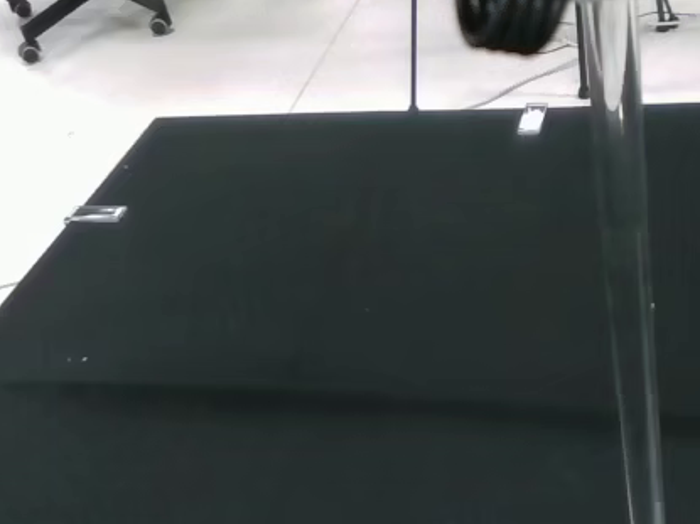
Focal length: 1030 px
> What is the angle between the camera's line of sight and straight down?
54°
